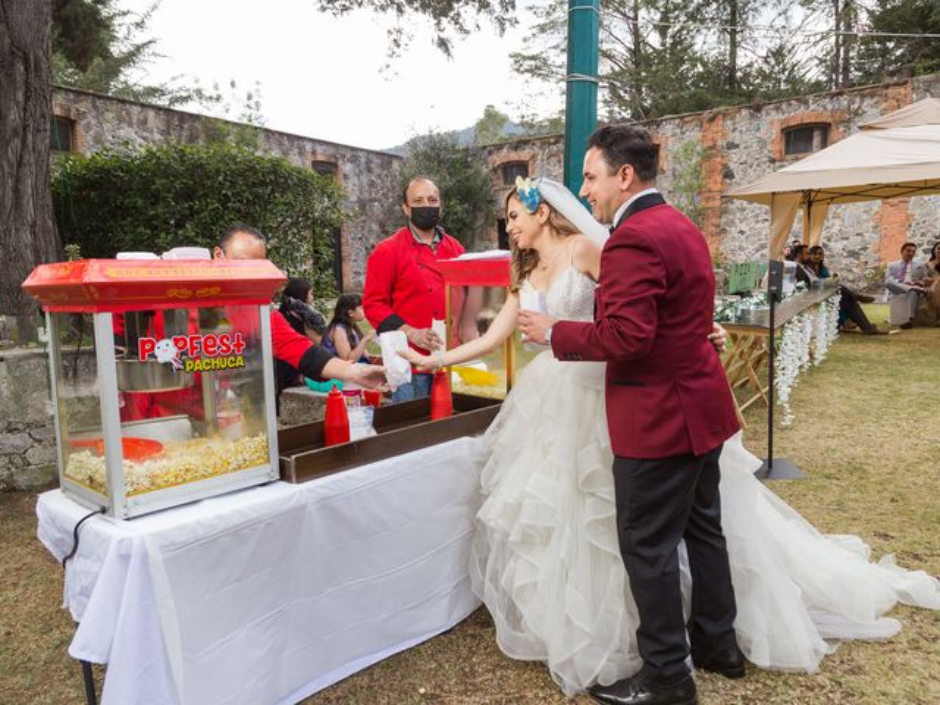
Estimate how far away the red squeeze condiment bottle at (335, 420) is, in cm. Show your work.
Edge pixels: (335, 386), (337, 445)
Actual span ≈ 21.5 cm
Span in the image = √((337 - 335)² + (445 - 386)²) = 59 px
Focal length ≈ 660 px
Depth = focal length × actual span / span in the image = 660 × 21.5 / 59 = 240.5 cm
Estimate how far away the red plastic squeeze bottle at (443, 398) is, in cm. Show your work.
Edge pixels: (441, 369), (441, 419)
Actual span ≈ 21.4 cm
Span in the image = 419 - 369 = 50 px
Depth = focal length × actual span / span in the image = 660 × 21.4 / 50 = 282.5 cm
